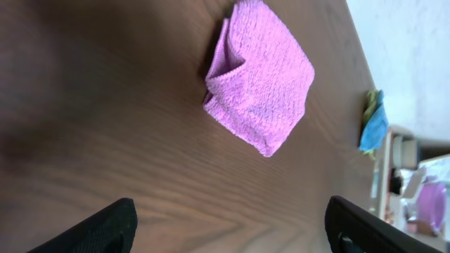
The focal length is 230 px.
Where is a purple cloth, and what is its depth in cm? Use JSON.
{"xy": [260, 76], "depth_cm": 22.6}
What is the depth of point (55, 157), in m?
0.134
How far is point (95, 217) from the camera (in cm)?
7.6
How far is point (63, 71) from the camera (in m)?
0.135
